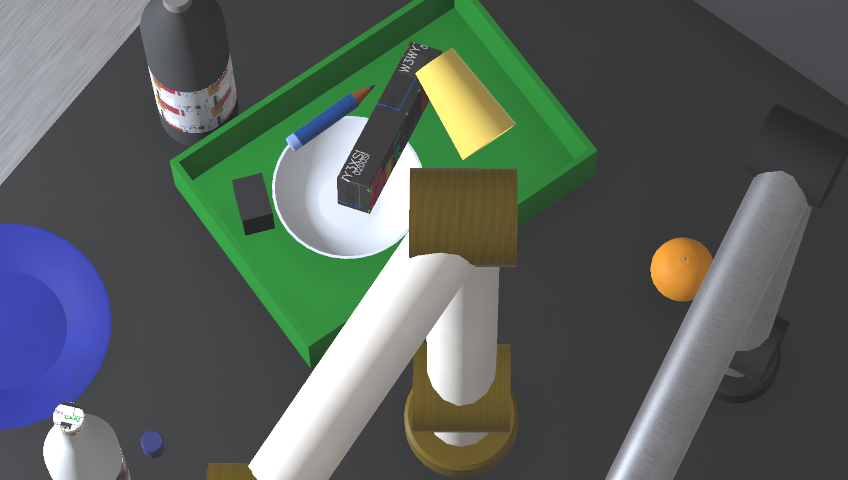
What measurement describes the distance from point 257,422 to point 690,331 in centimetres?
67.1

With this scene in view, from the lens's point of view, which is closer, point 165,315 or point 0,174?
point 165,315

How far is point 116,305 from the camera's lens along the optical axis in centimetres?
345.5

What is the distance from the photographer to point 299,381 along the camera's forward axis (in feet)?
11.232

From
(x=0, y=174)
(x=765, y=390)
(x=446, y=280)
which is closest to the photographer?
(x=446, y=280)

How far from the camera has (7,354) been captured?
11.261ft

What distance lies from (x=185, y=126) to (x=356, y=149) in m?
0.202

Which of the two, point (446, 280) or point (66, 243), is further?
point (66, 243)

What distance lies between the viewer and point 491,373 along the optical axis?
321.8 centimetres

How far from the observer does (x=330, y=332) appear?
3365mm

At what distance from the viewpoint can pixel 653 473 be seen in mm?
2880

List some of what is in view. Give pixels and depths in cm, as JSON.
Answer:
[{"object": "bowl", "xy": [318, 197], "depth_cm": 348.8}, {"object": "box", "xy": [385, 132], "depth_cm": 340.6}]

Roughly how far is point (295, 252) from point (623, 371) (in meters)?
0.379

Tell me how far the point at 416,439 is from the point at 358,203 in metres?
0.258

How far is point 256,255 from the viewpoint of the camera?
347.0 centimetres

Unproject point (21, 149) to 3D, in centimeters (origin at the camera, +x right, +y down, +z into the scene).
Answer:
(-53.4, -12.0, 423.1)

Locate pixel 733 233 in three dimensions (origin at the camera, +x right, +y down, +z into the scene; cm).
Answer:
(28.2, -0.6, 291.0)

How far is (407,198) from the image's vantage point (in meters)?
3.471
